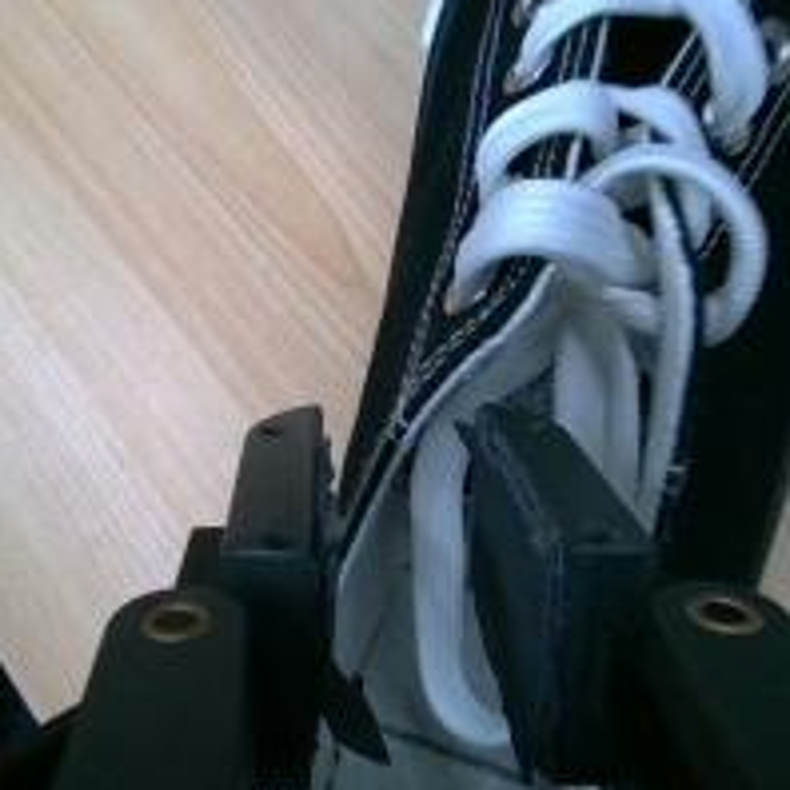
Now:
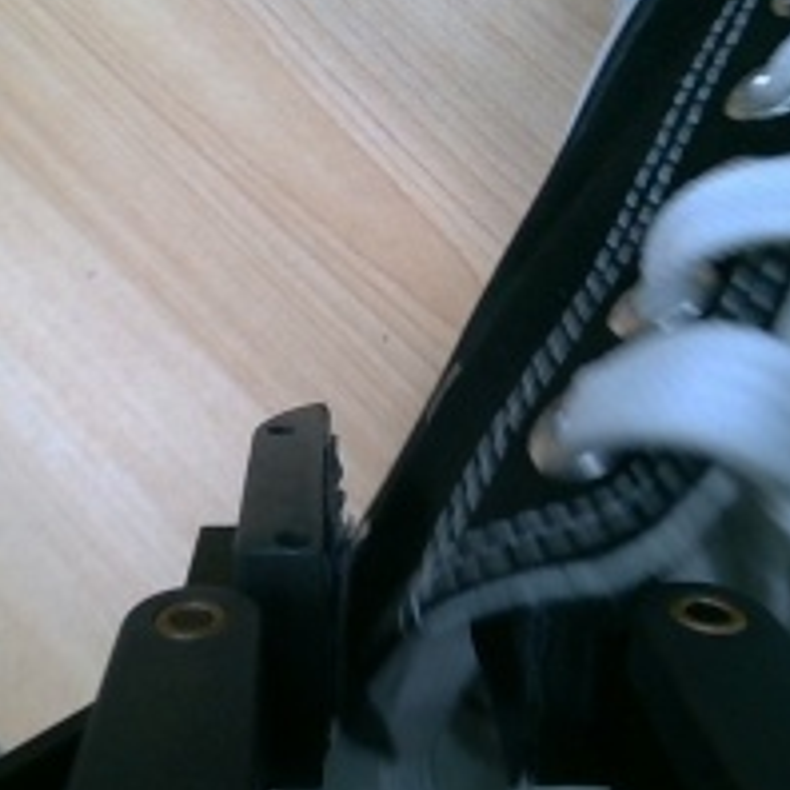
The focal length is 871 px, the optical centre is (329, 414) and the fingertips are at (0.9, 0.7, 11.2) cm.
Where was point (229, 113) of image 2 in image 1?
[177, 96]
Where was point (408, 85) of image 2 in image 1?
[312, 86]
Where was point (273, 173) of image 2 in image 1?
[204, 143]
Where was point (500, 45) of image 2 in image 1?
[381, 63]
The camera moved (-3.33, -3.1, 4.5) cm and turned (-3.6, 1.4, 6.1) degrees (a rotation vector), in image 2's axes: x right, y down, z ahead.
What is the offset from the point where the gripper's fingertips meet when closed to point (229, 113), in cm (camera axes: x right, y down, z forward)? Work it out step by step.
Match in image 1: (177, 96)
Lens distortion: small
Corrected for the turn = (177, 96) rotated by (3.6, -1.4, -6.1) degrees = (114, 51)
Shift in x = 114 - 229 = -115 px
Pixels from centre = 114 - 329 = -215 px
Depth = (focal length · move right - pixels from centre · move ahead) / shift = (871 · (-3.33) - (-215) · 4.5) / (-115) = (-2900.43 - (-967.5)) / (-115) = -1932.93 / (-115) = 16.8 cm
Right of the camera = (x - centre x) · depth / focal length = (229 - 329) · 16.8 / 871 = -1.9 cm
Down from the camera = (y - centre y) · depth / focal length = (113 - 414) · 16.8 / 871 = -5.8 cm
Offset = (right, down, depth) - fingertips = (-1.9, -5.8, 16.8) - (0.9, 0.7, 11.2) = (-2.8, -6.5, 5.6) cm
If I closed now, would that point be between the fingertips? no
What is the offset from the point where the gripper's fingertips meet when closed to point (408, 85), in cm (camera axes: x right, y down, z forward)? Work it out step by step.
Match in image 1: (312, 86)
Lens distortion: small
Corrected for the turn = (312, 86) rotated by (3.6, -1.4, -6.1) degrees = (251, 26)
Shift in x = 251 - 408 = -157 px
Pixels from centre = 251 - 329 = -78 px
Depth = (focal length · move right - pixels from centre · move ahead) / shift = (871 · (-3.33) - (-78) · 4.5) / (-157) = (-2900.43 - (-351)) / (-157) = -2549.43 / (-157) = 16.2 cm
Right of the camera = (x - centre x) · depth / focal length = (408 - 329) · 16.2 / 871 = 1.5 cm
Down from the camera = (y - centre y) · depth / focal length = (85 - 414) · 16.2 / 871 = -6.1 cm
Offset = (right, down, depth) - fingertips = (1.5, -6.1, 16.2) - (0.9, 0.7, 11.2) = (0.6, -6.8, 5.0) cm
If I closed now, would that point be between the fingertips? no
